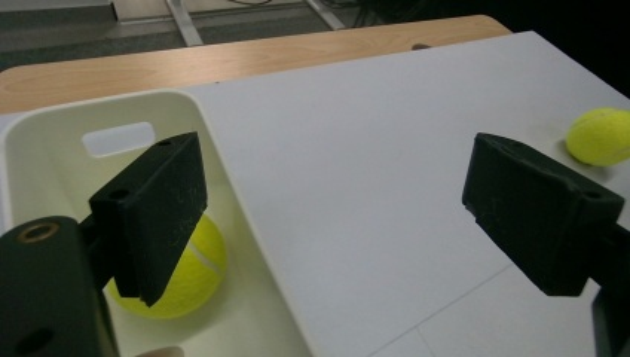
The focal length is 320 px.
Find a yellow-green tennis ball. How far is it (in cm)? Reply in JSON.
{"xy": [598, 137], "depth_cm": 35.4}
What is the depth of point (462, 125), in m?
0.391
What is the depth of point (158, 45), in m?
1.506
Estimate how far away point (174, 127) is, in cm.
21.8
